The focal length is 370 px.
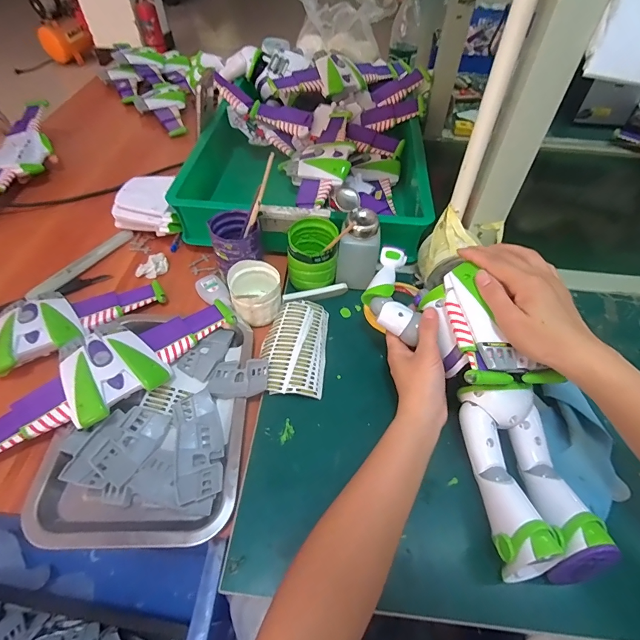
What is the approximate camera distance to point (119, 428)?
0.376m

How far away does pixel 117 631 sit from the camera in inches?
21.76

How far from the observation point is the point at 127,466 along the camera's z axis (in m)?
0.359

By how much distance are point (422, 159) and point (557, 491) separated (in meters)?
0.490

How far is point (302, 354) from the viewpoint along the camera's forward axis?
42.6 cm

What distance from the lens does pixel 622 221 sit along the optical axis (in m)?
1.272

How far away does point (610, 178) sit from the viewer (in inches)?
45.29

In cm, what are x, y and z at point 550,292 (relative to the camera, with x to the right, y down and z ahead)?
(19.4, -2.3, 31.3)

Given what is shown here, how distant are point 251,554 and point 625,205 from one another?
1.488 m

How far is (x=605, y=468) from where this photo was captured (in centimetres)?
37.0

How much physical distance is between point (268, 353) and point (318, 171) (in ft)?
1.046

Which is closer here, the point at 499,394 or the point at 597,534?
the point at 597,534

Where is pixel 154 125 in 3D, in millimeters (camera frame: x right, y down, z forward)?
(-358, -421, 807)

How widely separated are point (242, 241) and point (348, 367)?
20.1 cm

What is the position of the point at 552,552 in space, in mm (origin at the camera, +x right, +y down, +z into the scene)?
(175, 175, 280)

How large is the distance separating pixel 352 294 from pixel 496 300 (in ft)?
0.700

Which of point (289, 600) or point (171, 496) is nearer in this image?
point (289, 600)

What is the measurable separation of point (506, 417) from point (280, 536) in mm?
236

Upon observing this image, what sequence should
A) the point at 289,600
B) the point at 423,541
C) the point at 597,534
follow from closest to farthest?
1. the point at 289,600
2. the point at 597,534
3. the point at 423,541

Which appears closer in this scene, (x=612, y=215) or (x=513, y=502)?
(x=513, y=502)

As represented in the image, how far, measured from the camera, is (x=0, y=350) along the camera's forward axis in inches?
15.95

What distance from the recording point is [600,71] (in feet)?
1.079

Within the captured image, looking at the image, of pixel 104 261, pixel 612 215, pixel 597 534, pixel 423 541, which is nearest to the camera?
pixel 597 534
